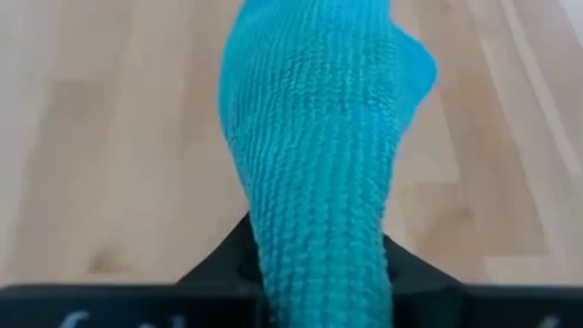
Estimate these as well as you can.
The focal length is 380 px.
Estimate the camera's range to the rolled teal towel at (322, 253).
=> about 7.1 cm
Does point (252, 239) or point (105, 101) sit farther from the camera?
=> point (105, 101)
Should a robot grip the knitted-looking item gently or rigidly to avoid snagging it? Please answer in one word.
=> Gently
Out of point (359, 100) and point (42, 143), which one is the farther away?
=> point (42, 143)
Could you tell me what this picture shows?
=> A bright teal, ribbed, soft-looking piece of fabric extends up from the bottom edge, in front of dark gripper parts and above a blurry light wooden surface.
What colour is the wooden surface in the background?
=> It is a light tan colour.
